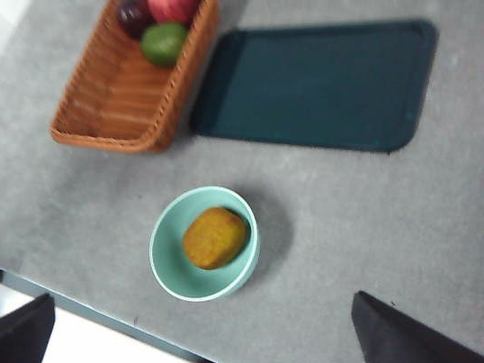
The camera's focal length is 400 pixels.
Q: Give me the longest visible dimension of the flat dark rectangular tray at (318, 83). (Unit: cm) Just the number.
A: 27.1
